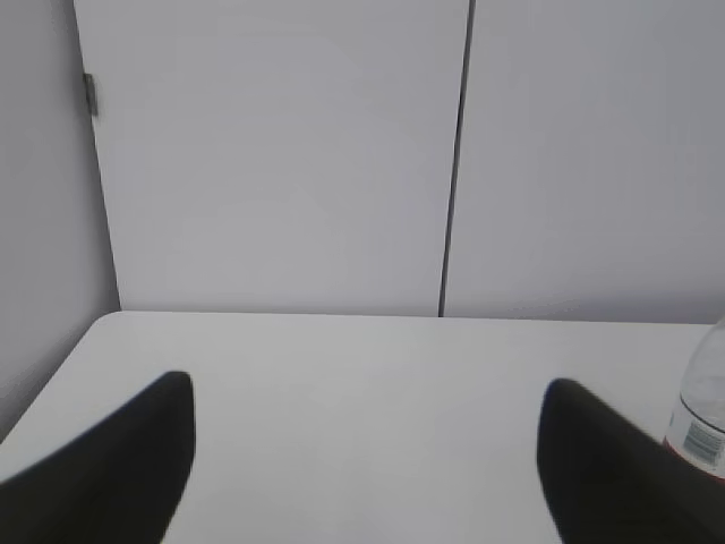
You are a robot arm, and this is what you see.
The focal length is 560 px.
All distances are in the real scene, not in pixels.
distance from the point at (238, 282) to the point at (504, 116) is roughly 366 millimetres
The depth of the point at (58, 320) is 599 millimetres.
Between the point at (325, 86) and the point at (689, 520), the distance is 564 millimetres.
A string stretched from the point at (182, 279) to the point at (454, 104) would measure 380 millimetres.
